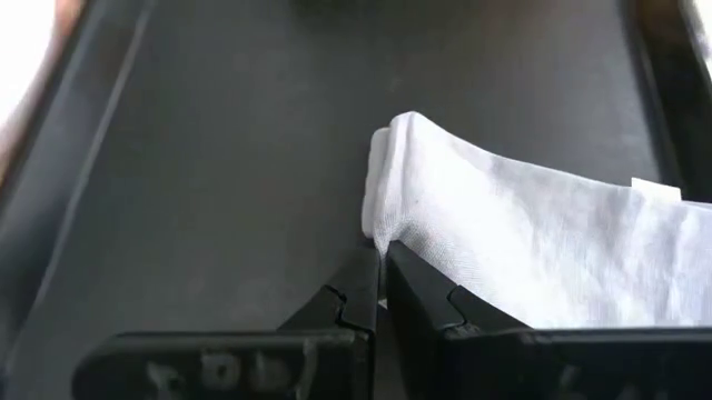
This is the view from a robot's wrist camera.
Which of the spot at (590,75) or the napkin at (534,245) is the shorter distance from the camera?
The napkin at (534,245)
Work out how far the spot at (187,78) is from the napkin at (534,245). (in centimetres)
20.1 centimetres
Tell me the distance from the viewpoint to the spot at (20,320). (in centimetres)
15.5 centimetres
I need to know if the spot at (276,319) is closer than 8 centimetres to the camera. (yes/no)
No
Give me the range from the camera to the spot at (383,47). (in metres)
0.226 metres
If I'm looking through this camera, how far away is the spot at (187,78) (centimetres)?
20.9 centimetres
